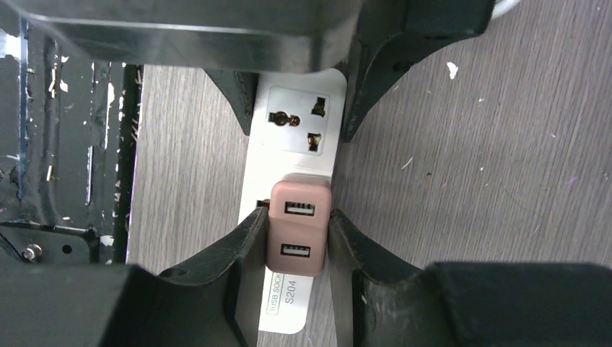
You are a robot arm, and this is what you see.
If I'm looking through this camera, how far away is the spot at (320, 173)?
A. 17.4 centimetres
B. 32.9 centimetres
A
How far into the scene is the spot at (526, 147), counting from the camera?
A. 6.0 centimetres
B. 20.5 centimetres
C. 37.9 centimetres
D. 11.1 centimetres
B
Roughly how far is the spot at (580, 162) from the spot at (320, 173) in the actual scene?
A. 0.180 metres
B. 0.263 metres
A
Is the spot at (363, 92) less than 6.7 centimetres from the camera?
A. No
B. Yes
A
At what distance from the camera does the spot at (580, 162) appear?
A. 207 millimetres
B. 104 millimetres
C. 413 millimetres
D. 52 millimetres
A
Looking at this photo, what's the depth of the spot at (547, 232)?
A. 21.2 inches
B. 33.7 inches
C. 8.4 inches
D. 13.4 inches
C
